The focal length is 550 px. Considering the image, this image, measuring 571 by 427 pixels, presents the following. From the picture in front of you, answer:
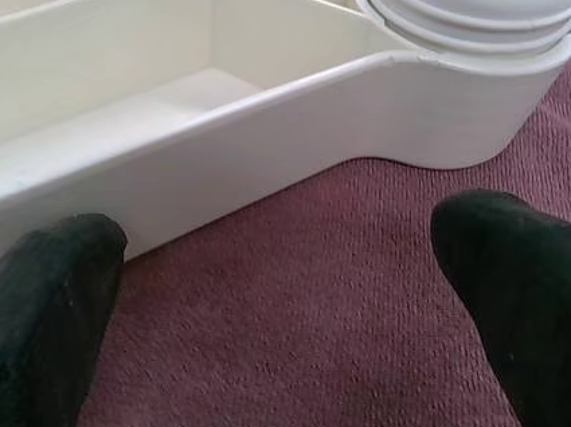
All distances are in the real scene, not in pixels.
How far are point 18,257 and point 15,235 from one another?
1.7 centimetres

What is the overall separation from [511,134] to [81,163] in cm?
10.9

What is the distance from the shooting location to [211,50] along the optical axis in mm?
158

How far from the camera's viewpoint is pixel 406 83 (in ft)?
0.407

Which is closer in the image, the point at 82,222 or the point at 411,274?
the point at 82,222

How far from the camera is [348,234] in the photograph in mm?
130

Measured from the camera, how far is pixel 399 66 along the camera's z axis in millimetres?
120

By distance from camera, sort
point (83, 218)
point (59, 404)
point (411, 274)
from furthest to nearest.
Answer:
point (411, 274) > point (83, 218) > point (59, 404)

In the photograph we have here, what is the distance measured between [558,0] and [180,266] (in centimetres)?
9.7

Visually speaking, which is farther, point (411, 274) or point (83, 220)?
point (411, 274)

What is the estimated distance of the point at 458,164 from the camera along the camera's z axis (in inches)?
5.68

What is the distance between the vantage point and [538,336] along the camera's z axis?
78 millimetres

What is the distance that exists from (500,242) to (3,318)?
7.1 centimetres

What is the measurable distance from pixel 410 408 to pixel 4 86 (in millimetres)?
115

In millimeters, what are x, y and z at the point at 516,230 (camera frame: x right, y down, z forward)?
(34, 2, 84)

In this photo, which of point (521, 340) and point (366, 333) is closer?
point (521, 340)

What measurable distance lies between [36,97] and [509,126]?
0.391 ft

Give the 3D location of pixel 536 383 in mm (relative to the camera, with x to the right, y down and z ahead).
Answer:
(34, 23, 79)

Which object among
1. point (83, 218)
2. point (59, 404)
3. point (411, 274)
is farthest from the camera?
point (411, 274)

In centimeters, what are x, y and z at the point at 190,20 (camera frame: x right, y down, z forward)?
(-2.6, -5.3, 14.7)

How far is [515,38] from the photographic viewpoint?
11.8 centimetres

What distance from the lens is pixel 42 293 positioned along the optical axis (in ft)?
0.212

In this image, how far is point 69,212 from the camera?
9.1 centimetres
